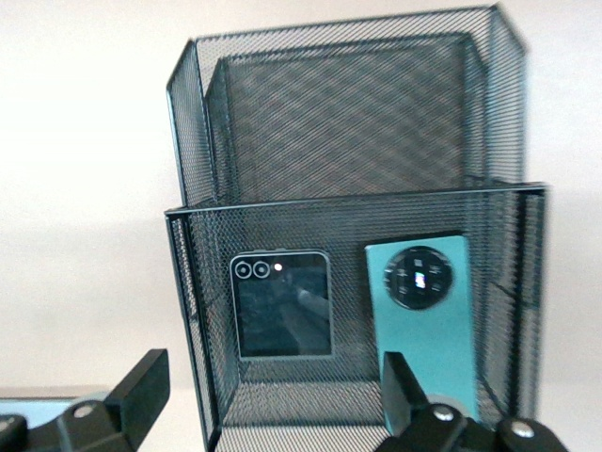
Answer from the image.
(1) To move the view from the black phone at (282, 304) over to the green phone at (427, 321), should the frame pan left or right?
a) right b) left
Solution: a) right
(2) Which side of the green phone at (427, 321) do I nudge, left or right, so it ends up farther from the middle of the image?
a) right b) left
Solution: b) left
